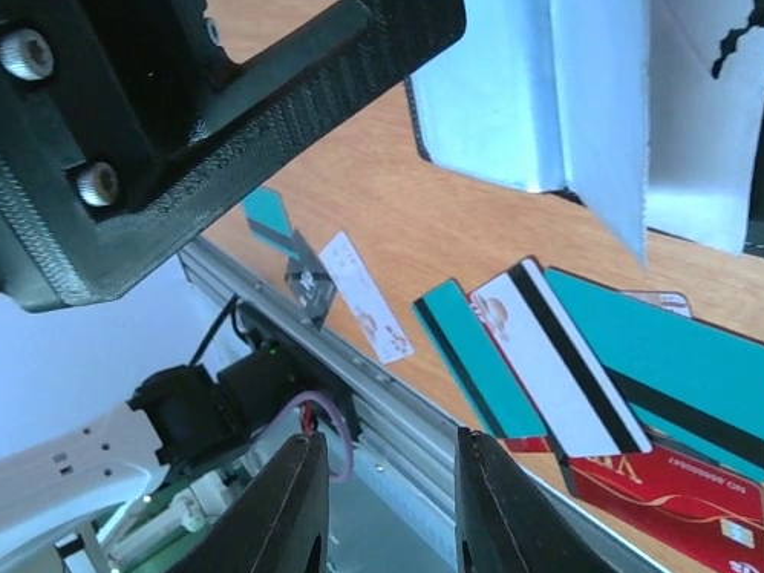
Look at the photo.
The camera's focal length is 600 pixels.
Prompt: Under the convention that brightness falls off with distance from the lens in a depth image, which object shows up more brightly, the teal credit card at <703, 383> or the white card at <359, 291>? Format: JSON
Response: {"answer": "the teal credit card"}

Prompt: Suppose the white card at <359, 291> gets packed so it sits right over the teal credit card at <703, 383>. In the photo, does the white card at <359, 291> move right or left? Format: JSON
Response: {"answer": "right"}

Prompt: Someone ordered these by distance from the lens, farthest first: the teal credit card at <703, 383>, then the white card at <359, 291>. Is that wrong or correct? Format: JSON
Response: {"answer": "wrong"}

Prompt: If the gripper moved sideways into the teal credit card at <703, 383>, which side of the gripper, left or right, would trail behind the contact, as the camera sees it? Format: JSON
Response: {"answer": "left"}

